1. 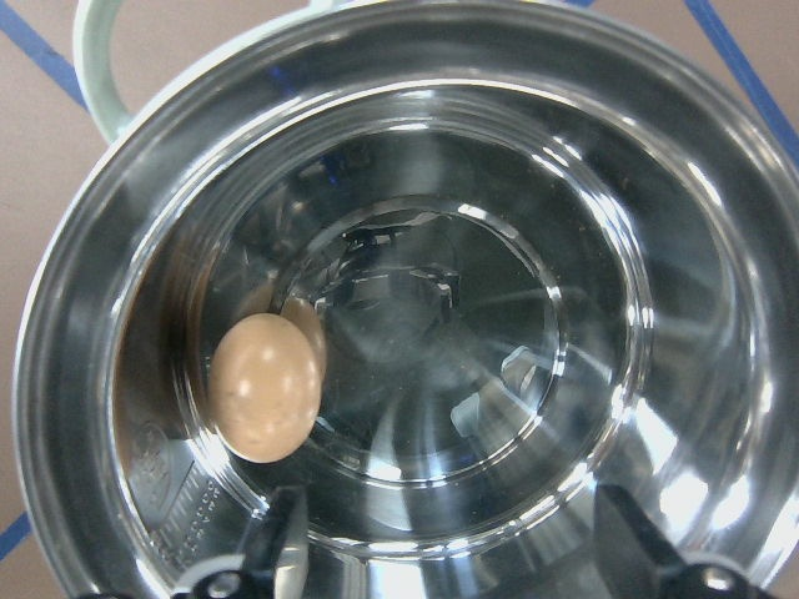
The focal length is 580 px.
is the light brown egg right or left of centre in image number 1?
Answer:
Left
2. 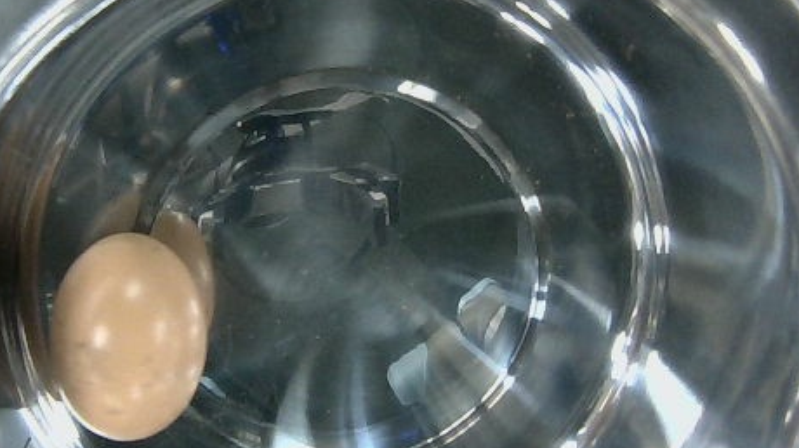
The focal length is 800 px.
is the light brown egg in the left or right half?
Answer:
Left
